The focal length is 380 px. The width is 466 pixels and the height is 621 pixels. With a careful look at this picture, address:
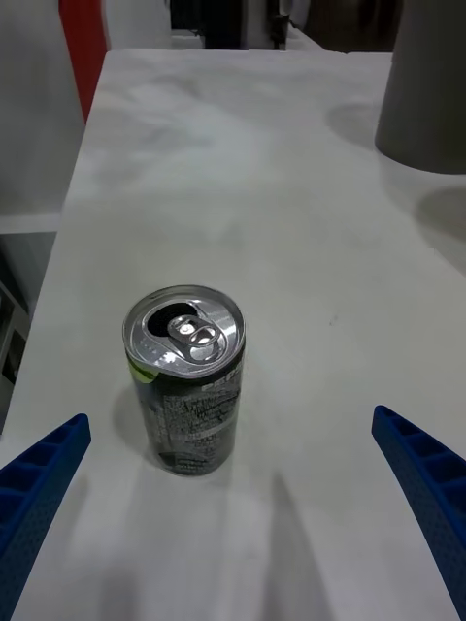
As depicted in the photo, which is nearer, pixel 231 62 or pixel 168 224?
pixel 168 224

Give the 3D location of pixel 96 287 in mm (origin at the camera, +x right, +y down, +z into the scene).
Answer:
(-111, -22, 320)

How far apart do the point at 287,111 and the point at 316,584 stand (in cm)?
65.9

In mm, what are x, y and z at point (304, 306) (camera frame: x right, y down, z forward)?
(63, -6, 319)

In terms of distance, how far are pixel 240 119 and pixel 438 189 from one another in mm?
317

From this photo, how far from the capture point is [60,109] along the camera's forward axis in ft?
3.392

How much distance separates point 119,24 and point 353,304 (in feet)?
7.640

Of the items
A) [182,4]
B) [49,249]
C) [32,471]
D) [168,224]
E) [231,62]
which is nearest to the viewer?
[32,471]

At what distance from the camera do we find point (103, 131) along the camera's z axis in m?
0.540

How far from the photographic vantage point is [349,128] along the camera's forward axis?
0.596m

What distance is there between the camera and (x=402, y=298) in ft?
1.081

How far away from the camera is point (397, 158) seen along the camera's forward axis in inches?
20.53

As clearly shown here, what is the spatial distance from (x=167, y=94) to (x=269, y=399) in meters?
0.622

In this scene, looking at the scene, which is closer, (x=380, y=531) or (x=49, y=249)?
(x=380, y=531)

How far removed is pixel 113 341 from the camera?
0.282 m

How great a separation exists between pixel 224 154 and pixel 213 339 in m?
0.421

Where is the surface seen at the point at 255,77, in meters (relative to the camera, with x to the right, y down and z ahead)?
(0.054, -0.479, 0.765)

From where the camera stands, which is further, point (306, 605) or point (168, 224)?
point (168, 224)

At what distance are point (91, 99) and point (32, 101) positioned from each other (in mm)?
204

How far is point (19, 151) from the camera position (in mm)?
1092

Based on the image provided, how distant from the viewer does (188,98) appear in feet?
2.179

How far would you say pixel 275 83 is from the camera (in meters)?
0.740

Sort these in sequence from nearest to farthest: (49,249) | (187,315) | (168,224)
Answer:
(187,315) < (168,224) < (49,249)
